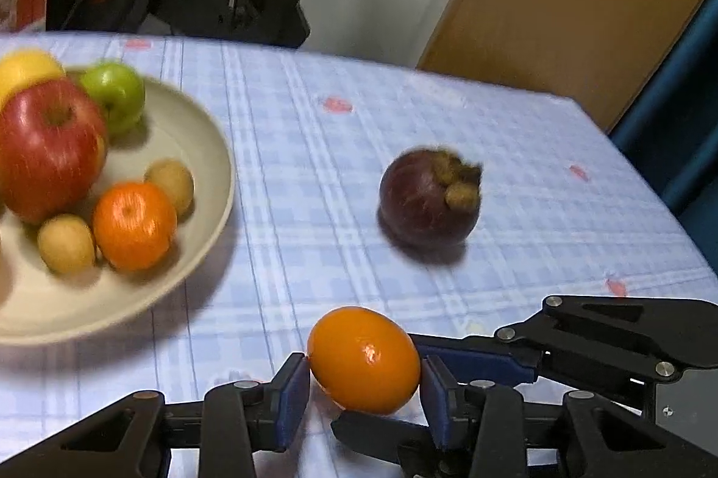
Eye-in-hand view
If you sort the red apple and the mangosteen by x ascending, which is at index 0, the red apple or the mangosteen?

the red apple

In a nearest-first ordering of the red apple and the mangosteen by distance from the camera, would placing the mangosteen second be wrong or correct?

correct

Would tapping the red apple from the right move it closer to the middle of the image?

no

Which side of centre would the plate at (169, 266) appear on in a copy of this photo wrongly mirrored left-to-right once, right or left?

right

